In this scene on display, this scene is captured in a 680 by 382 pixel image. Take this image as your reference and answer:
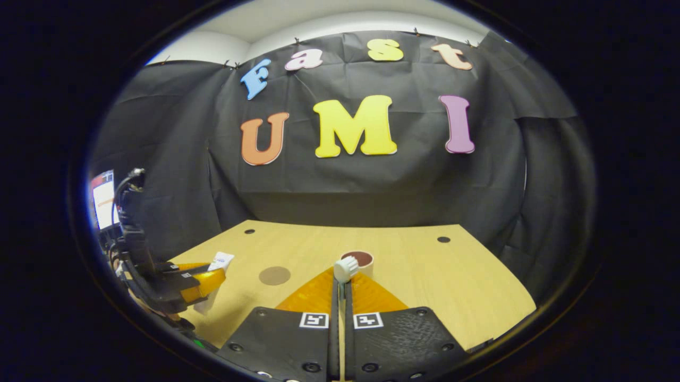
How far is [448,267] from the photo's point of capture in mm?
396

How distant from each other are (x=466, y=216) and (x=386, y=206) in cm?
38.4

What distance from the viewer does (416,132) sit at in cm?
60.3

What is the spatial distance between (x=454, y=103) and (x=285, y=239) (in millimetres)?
1001

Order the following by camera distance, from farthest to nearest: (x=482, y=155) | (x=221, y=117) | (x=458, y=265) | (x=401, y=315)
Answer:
(x=221, y=117) > (x=482, y=155) > (x=458, y=265) > (x=401, y=315)

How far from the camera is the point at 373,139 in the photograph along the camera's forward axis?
0.660 metres

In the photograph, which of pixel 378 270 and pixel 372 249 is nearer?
pixel 378 270

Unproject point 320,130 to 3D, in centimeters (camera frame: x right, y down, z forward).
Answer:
(-7.9, -39.4, 71.3)

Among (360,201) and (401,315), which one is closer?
(401,315)

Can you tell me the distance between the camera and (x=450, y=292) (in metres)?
0.298

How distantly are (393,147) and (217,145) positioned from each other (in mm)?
917

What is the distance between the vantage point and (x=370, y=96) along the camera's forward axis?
61.4cm

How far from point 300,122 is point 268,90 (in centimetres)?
40.1

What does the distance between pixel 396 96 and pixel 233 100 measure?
3.047ft

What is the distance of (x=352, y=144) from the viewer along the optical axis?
0.686 meters

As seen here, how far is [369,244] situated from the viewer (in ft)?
1.939

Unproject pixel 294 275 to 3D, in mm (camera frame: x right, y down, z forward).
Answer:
(-121, 213, 442)

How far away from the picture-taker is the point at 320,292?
10.3 cm

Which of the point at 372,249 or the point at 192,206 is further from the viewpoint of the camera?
the point at 192,206

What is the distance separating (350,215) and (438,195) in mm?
389

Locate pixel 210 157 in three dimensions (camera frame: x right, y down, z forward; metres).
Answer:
(-0.727, -0.325, 0.755)

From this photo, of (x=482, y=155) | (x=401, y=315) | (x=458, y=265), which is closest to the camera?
(x=401, y=315)

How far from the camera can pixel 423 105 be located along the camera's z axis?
56.3 cm
